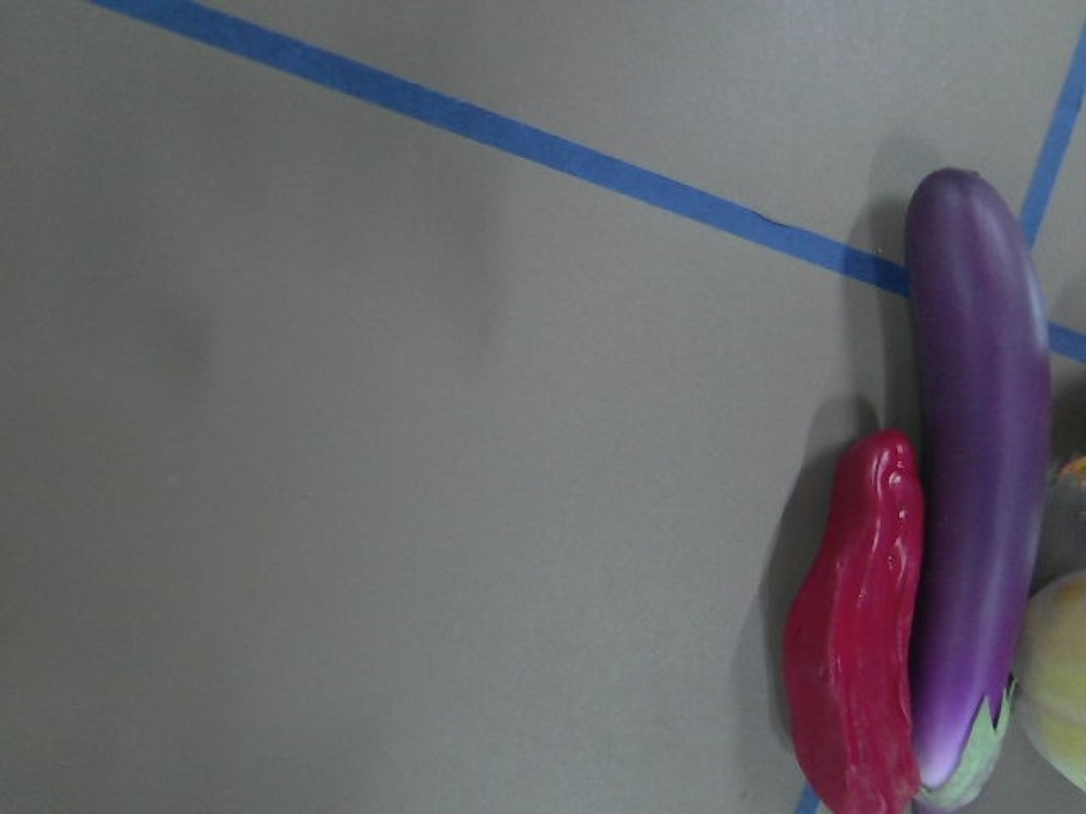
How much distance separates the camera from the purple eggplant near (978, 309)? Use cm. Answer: Looks like 25.3 centimetres.
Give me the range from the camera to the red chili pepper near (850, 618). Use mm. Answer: 268 millimetres or so.
